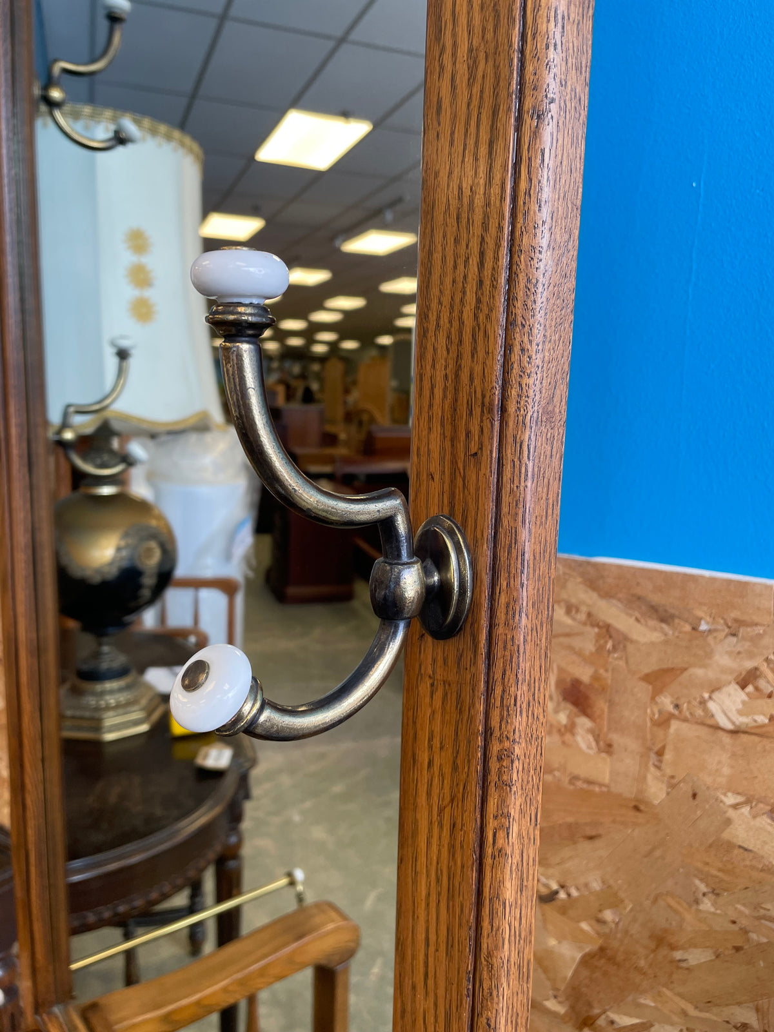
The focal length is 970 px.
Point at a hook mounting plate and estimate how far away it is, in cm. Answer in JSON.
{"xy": [444, 576], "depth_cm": 35.0}
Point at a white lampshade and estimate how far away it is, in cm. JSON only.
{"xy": [124, 273], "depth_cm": 105.2}
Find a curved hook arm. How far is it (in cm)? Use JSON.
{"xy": [393, 574], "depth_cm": 34.4}
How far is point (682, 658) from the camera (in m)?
0.41
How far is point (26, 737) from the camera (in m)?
0.51
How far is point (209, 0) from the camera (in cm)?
144.8
